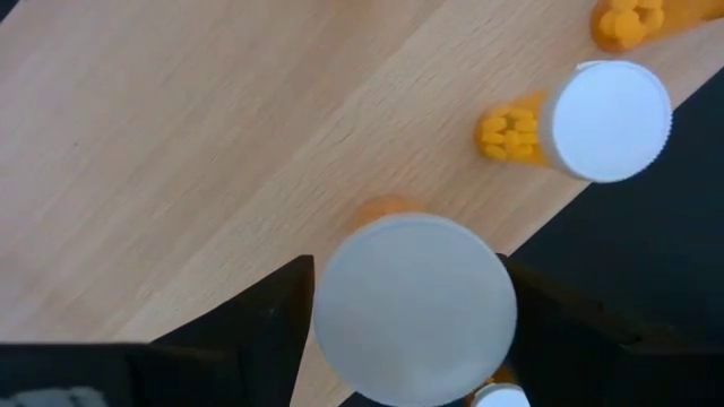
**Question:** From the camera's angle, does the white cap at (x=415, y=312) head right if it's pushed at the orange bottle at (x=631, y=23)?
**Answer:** Yes.

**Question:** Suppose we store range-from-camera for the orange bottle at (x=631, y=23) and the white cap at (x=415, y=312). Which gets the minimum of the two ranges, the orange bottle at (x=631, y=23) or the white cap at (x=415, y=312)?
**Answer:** The white cap.

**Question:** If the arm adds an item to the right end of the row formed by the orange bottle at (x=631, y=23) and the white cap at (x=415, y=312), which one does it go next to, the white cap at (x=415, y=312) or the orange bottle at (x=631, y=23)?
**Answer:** The orange bottle.

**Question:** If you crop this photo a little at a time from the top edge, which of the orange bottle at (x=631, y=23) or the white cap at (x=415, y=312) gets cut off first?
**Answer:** The orange bottle.

